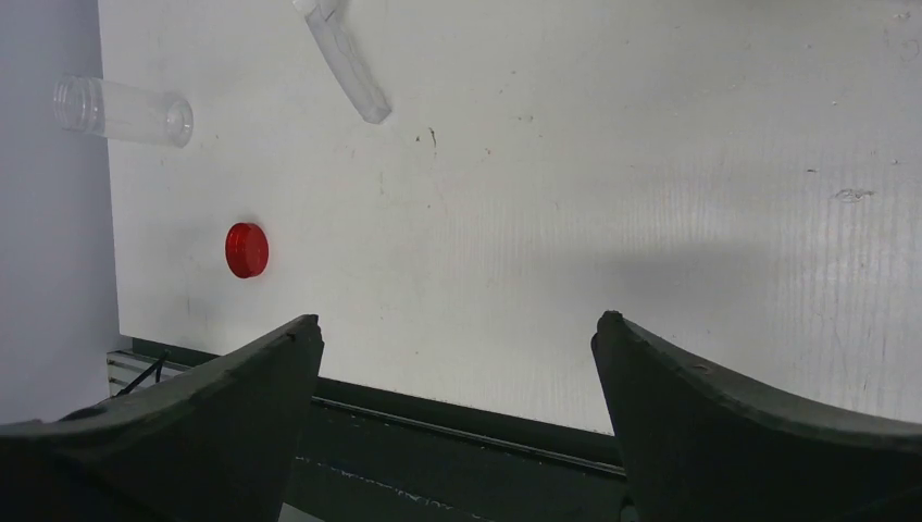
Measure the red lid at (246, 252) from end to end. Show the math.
Actual size ≈ 6.2 cm
Opposite edges: (246, 223), (246, 277)
Size in the image = 277 - 223 = 54 px
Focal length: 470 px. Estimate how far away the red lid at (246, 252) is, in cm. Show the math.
Distance from the camera = focal length · actual size / size in the image = 470 · 6.2 / 54 = 54.0 cm
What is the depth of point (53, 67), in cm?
70.4
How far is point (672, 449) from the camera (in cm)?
9.4
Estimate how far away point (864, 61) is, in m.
0.254
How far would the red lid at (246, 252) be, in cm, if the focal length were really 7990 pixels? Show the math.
Distance from the camera = focal length · actual size / size in the image = 7990 · 6.2 / 54 = 917.4 cm
